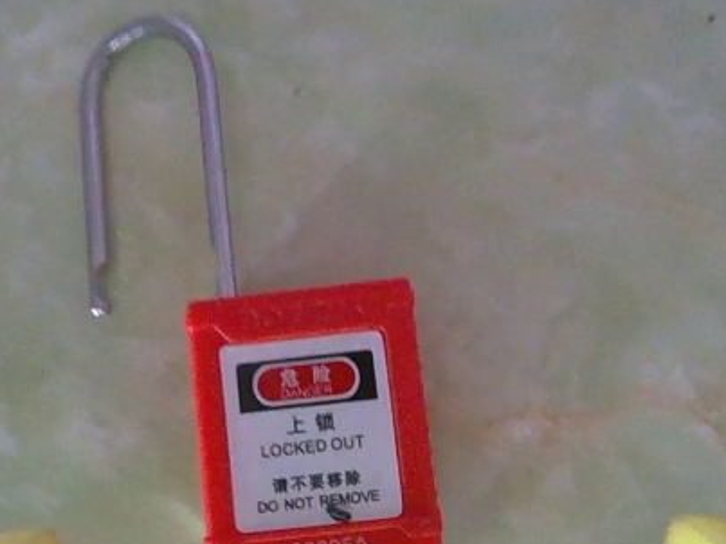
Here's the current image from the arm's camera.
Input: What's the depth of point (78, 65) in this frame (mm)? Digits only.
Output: 143
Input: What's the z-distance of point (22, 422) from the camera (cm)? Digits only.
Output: 13
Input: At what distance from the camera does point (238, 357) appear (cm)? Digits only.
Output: 12
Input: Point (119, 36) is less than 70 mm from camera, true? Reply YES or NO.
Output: NO
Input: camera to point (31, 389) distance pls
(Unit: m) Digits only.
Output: 0.14
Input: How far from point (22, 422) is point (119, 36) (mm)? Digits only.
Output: 80
